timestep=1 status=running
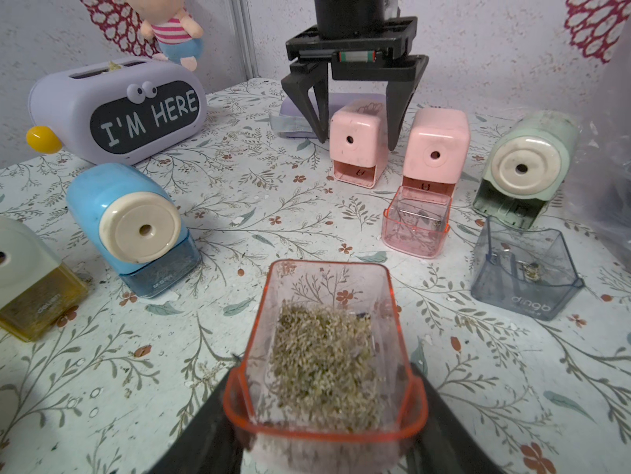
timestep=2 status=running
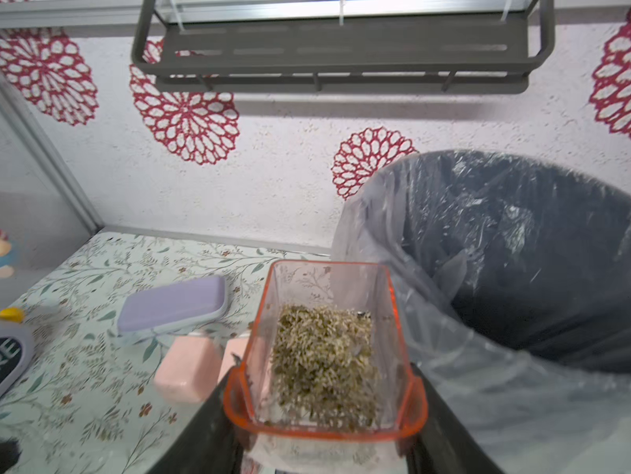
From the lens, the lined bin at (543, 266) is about 25.8 cm away.
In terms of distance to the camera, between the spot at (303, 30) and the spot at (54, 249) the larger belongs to the spot at (54, 249).
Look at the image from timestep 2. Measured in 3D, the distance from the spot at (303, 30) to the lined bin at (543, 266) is 38.6 cm.
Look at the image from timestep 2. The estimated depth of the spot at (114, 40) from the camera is 45.3 cm.
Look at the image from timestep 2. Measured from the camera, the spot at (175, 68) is 33.0 cm away.
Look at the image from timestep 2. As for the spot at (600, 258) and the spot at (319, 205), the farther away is the spot at (319, 205).
